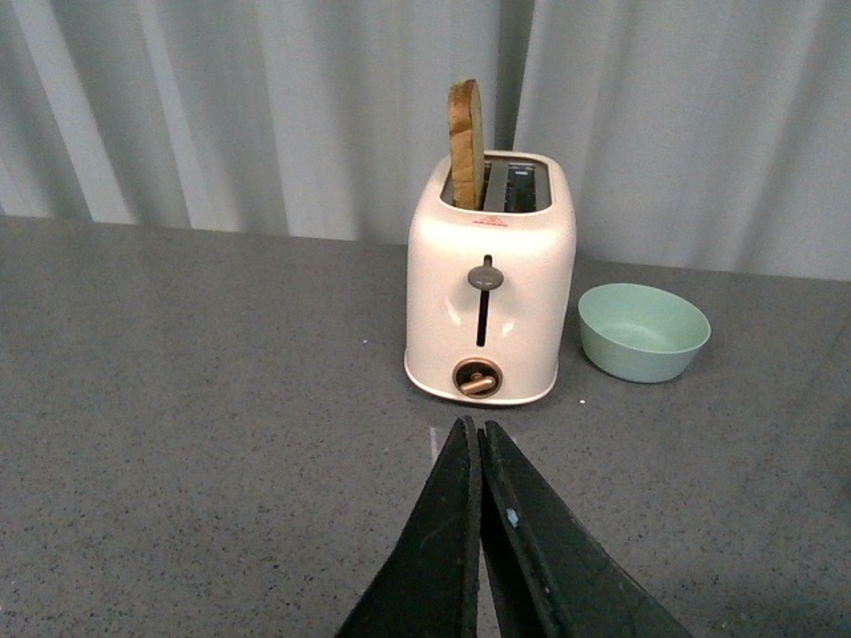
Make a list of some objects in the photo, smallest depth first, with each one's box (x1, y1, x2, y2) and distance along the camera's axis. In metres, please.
white toaster: [404, 152, 576, 405]; 0.343 m
bread slice: [448, 78, 484, 210]; 0.398 m
mint green bowl: [578, 283, 710, 383]; 0.543 m

